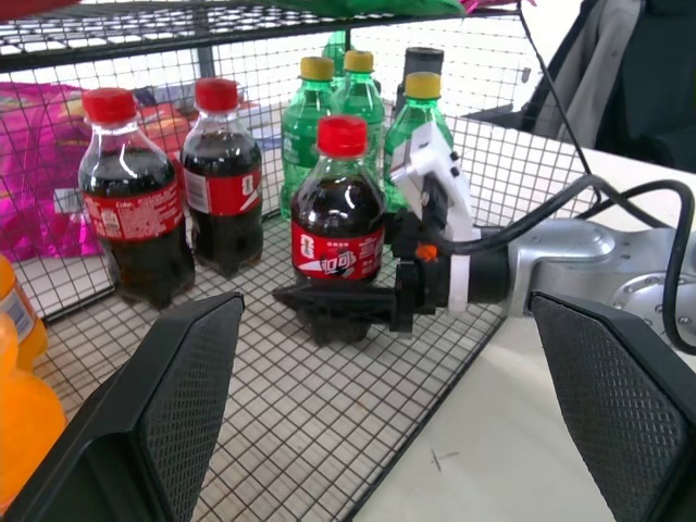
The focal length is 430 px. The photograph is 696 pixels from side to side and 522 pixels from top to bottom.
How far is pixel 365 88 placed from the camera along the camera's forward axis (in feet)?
1.359

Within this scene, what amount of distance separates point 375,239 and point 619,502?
0.219 meters

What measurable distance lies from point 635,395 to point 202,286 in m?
0.334

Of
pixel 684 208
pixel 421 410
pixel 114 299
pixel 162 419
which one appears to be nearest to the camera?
pixel 162 419

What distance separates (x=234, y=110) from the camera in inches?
12.16

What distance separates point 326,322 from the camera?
11.45 inches

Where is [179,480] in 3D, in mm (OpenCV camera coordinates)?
(-27, 35, 68)

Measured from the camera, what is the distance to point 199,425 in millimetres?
75

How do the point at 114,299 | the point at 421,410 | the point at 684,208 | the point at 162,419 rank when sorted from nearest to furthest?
the point at 162,419 → the point at 684,208 → the point at 421,410 → the point at 114,299

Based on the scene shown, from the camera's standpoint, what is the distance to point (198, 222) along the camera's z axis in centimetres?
33.2

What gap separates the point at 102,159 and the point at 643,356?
0.953ft

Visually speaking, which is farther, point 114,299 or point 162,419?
point 114,299

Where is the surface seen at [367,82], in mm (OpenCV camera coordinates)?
(19, -175, 414)

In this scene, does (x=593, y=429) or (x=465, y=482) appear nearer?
(x=593, y=429)

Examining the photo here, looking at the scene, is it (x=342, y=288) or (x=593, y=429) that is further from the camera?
(x=342, y=288)

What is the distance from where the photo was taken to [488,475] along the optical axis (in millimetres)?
236

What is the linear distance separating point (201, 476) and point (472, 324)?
0.287 meters

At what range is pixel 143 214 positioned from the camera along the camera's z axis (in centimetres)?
27.8

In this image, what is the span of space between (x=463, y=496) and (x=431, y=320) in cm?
13.6

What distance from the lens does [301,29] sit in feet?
0.646

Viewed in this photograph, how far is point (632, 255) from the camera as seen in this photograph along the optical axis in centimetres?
23.9

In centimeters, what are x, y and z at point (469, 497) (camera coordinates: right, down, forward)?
(6.5, 12.6, 22.7)

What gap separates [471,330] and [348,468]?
146 mm
